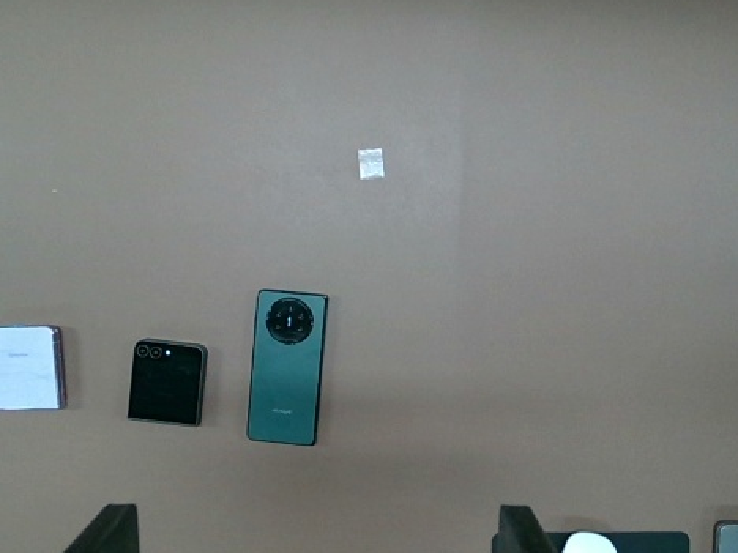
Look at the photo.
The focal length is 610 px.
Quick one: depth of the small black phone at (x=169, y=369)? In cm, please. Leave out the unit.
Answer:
61.7
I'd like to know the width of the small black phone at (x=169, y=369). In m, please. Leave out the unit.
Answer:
0.074
